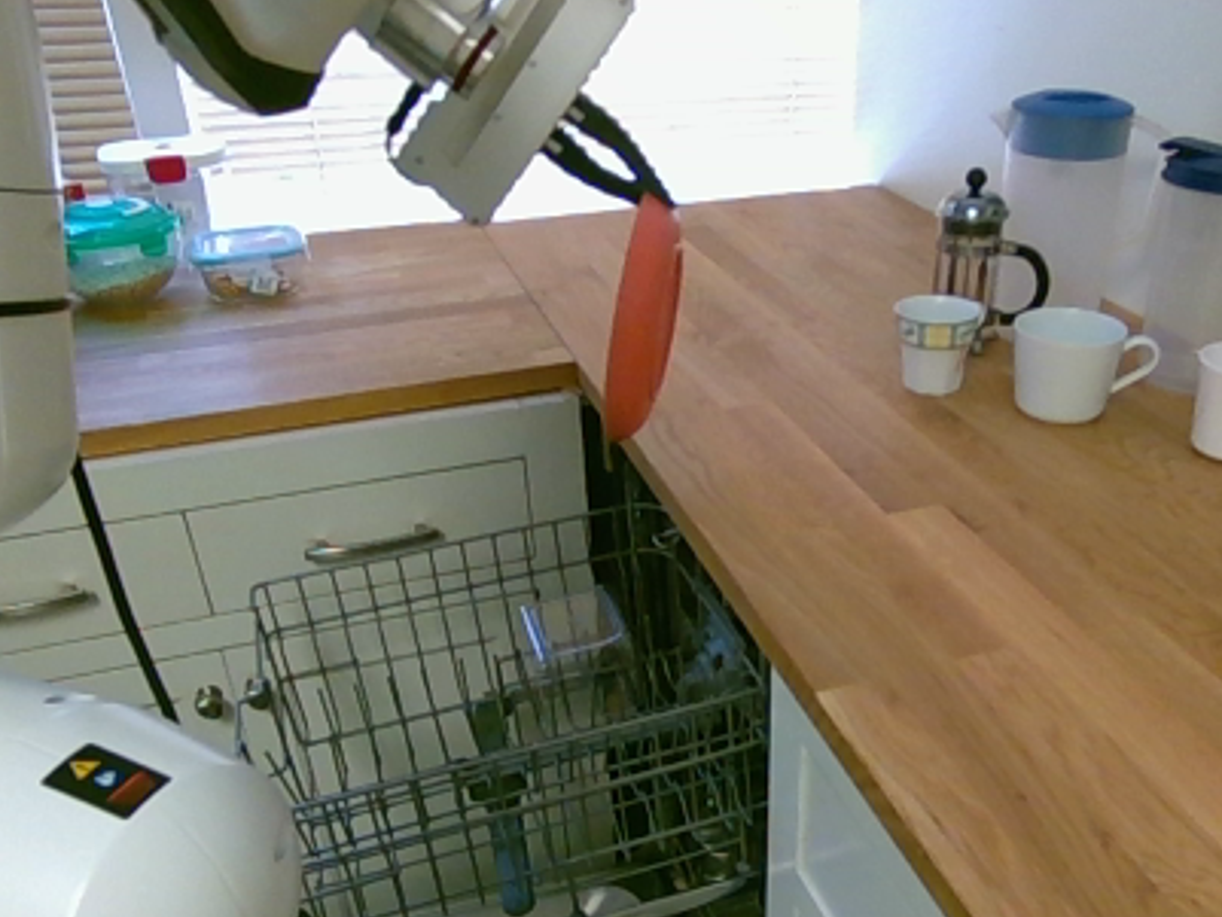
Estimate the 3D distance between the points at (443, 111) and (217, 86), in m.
0.177
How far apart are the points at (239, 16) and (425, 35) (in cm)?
17.1
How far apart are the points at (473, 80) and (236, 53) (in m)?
0.200
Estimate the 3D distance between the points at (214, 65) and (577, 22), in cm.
25.2
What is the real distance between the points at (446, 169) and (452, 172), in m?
0.006
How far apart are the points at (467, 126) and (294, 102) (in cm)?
14.6
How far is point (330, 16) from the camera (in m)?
0.725
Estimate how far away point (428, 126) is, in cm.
85.6
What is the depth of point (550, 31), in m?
0.822
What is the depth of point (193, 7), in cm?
60.8
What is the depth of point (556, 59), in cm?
83.1
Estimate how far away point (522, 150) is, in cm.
86.5
